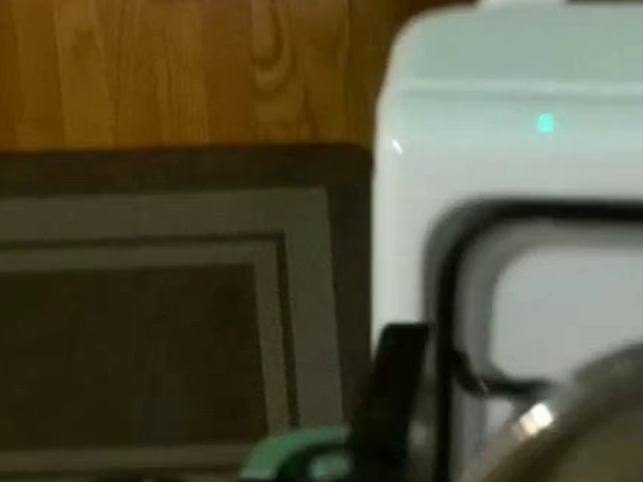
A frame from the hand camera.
### From the camera, how far is pixel <533, 128>? (Unit: metres) Round it.
From the viewpoint of this photo, pixel <533, 128> is 0.4m away.

### Need the farther of pixel <16, 265> and pixel <528, 292> from the camera.
Of pixel <16, 265> and pixel <528, 292>, the more remote from the camera is pixel <16, 265>.

### Tell me the distance from the camera to pixel <279, 84>. (Unit: metres) Round it.
From the viewpoint of this photo, pixel <279, 84> is 1.3m away.

### what is distance of pixel <117, 287> to the camera
(Unit: metres) Round it.
Relative to the camera, pixel <117, 287> sits at a depth of 1.4m.

### Need the farther of pixel <501, 229> and pixel <334, 112> from the camera.
Between pixel <501, 229> and pixel <334, 112>, the object deeper in the scene is pixel <334, 112>.

### If you measured straight from pixel <334, 112> to pixel <528, 292> with a ruler, what would you get? (Unit: metres) Round it.
Measured in 3D, the distance from pixel <334, 112> to pixel <528, 292> is 1.0m.

